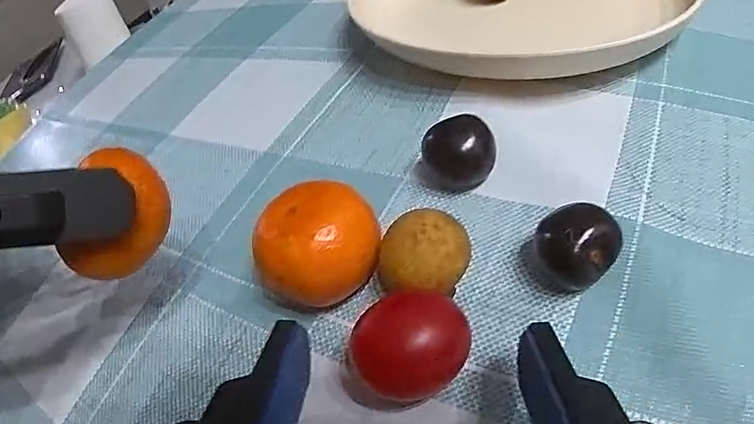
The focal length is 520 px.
Question: Which way, up or down in the image, would the yellow fruit at column 426, row 246 have to slide to end up at the small red tomato at column 412, row 341?
Answer: down

Question: Is the small red tomato at column 412, row 341 less broad than 2cm?
Answer: No

